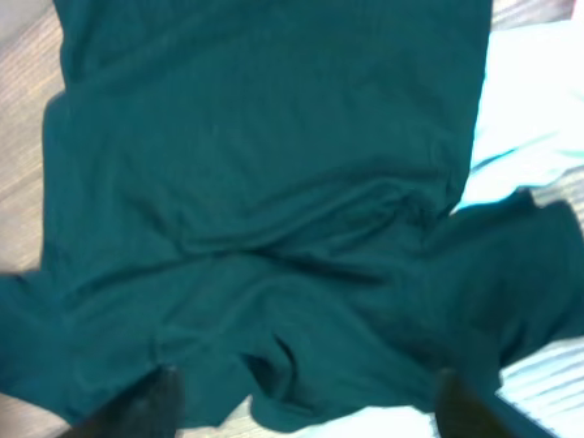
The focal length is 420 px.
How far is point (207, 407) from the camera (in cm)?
44.0
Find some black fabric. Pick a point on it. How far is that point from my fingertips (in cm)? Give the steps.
Where the fingertips would meet: at (305, 388), depth ≈ 9.5 cm
Black fabric: at (262, 261), depth ≈ 41.9 cm
Ahead = object depth − fingertip depth = 41.9 − 9.5 = 32.4 cm
Right of the fingertips ≈ -4.3 cm
Down from the fingertips ≈ -0.7 cm
Distance = √(ahead² + right² + down²) = √(32.4² + (-4.3)² + (-0.7)²) = 32.7 cm
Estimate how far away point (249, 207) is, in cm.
42.3
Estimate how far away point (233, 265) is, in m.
0.429
